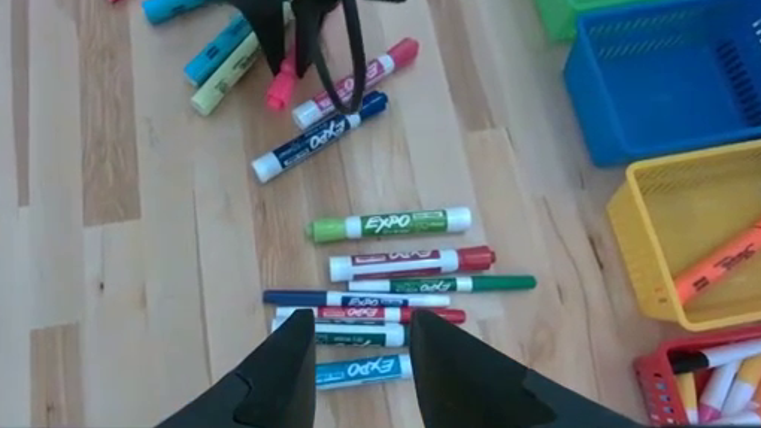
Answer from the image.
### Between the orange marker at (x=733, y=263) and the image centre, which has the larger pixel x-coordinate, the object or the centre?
the object

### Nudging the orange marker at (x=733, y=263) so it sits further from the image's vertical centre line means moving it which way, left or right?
right

